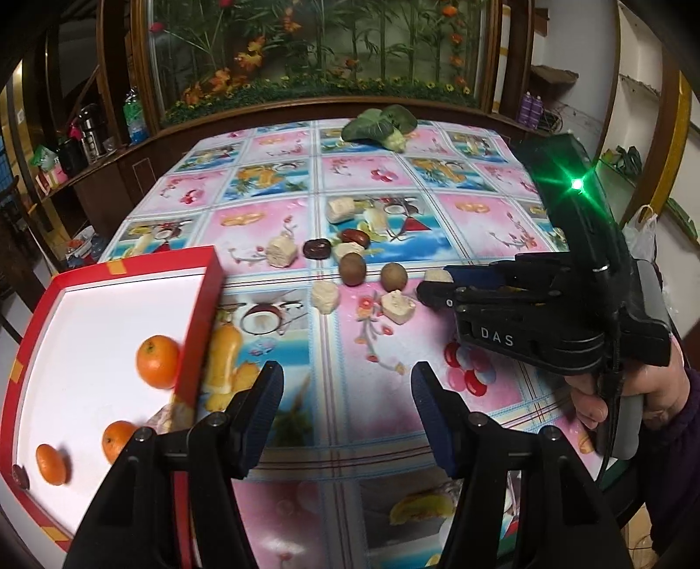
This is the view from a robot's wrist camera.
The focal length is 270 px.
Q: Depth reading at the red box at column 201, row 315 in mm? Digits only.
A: 167
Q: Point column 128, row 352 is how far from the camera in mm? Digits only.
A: 159
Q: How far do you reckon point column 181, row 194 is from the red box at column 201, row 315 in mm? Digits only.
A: 299
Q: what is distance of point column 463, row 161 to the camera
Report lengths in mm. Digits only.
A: 440
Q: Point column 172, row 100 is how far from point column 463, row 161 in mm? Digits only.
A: 1447
